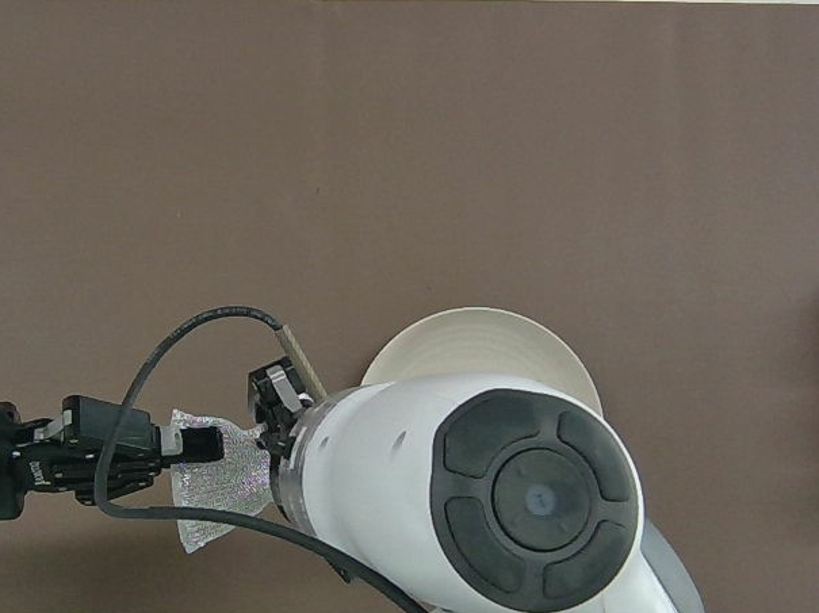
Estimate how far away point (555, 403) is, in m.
0.297
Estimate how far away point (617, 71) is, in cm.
89.1
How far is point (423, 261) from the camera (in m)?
0.876
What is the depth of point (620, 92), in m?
0.889
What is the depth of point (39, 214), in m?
0.880
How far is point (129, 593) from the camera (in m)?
0.841
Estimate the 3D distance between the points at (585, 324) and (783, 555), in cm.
27.4
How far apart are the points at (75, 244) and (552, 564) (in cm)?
68.9
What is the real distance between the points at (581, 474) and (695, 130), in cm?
71.5
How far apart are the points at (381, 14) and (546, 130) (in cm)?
19.4
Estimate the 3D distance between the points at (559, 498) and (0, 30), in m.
0.804
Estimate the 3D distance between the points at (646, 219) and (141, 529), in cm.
55.5
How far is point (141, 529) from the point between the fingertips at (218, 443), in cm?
27.1
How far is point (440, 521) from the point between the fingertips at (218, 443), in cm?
33.7
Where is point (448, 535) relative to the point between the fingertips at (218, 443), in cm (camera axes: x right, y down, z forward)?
10.1, 1.0, -32.3
